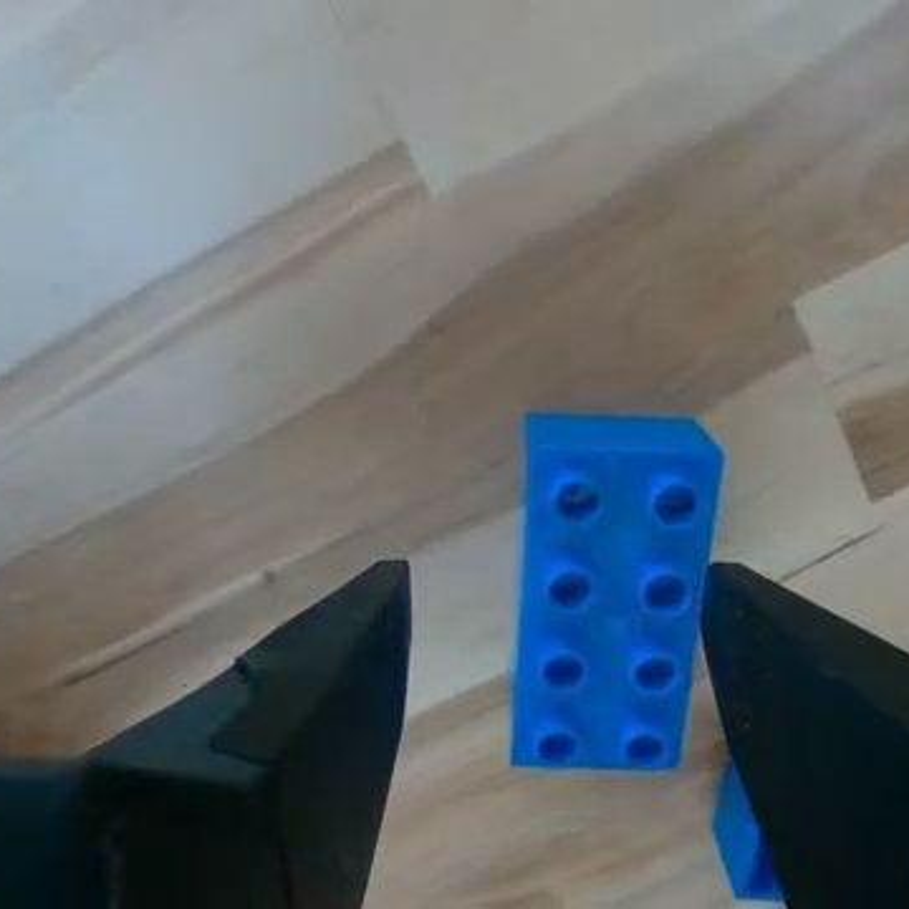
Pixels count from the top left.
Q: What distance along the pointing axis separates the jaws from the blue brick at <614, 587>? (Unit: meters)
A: It's 0.02 meters.
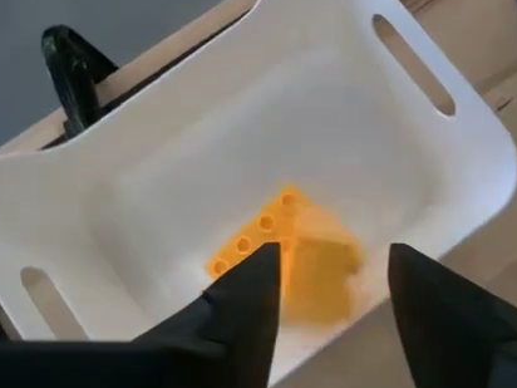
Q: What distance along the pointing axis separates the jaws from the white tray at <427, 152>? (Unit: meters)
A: It's 0.13 meters.
